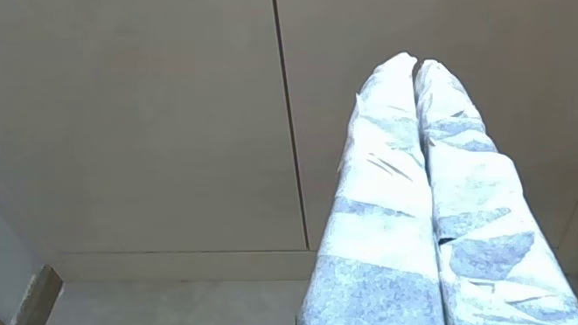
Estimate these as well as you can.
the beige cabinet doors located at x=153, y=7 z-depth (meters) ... 0.74
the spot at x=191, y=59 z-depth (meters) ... 0.80
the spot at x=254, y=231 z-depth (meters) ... 1.09
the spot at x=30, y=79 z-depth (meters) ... 0.85
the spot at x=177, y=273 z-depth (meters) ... 1.22
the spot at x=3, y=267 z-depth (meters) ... 1.11
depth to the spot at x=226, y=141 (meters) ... 0.91
